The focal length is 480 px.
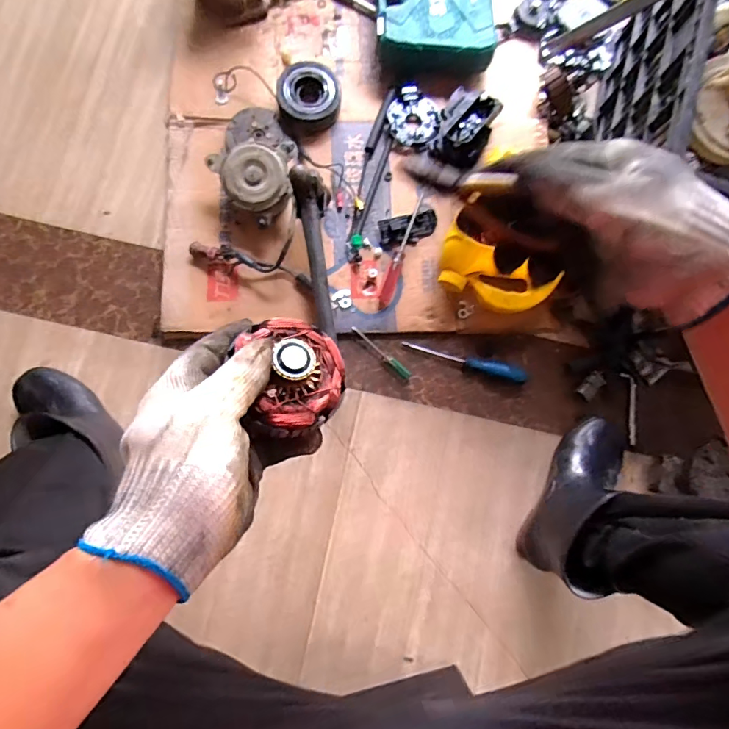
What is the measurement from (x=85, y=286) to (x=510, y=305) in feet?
2.188

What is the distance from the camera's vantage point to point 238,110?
0.799m

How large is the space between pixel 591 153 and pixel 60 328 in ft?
2.542

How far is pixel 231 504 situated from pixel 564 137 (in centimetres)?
83.7

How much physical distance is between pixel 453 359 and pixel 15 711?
2.177 feet

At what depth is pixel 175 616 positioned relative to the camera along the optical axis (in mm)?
651

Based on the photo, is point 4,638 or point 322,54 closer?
point 4,638

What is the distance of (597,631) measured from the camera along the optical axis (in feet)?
2.336

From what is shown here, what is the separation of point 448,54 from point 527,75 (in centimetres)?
16.2

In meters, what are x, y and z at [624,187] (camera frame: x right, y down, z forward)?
(0.134, -0.091, 0.245)

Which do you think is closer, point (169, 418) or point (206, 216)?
point (169, 418)

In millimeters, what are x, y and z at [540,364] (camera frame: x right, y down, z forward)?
(287, 1, 777)

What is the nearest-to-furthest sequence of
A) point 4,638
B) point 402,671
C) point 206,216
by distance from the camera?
point 4,638 < point 402,671 < point 206,216

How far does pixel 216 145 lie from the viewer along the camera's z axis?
2.595 ft

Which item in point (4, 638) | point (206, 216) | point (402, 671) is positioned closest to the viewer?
point (4, 638)

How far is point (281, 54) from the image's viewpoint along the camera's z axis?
2.728 ft

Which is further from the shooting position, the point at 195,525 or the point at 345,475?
the point at 345,475

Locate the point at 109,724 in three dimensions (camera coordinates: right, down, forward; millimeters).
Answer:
(-157, 221, 292)

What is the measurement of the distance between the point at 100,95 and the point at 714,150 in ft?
3.083

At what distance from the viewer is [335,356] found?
1.041ft

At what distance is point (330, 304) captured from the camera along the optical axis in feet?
2.377

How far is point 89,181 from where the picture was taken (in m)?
0.796

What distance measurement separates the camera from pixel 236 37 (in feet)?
2.720
